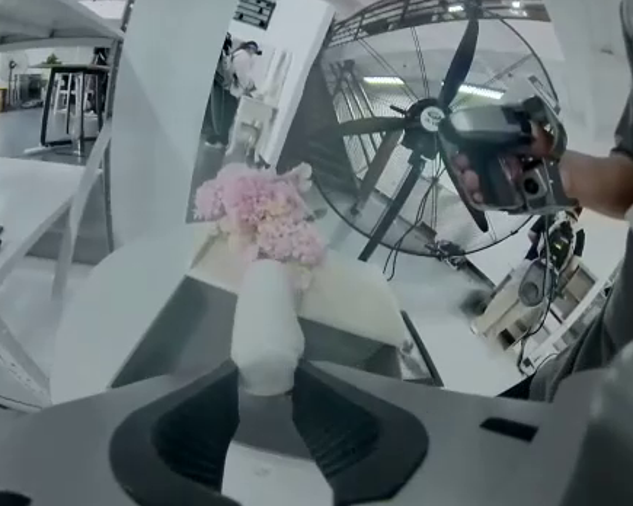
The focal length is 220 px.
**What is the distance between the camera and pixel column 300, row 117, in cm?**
257.5

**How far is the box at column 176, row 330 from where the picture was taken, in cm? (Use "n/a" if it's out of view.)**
18.1

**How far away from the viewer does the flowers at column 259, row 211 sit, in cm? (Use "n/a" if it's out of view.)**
20.4

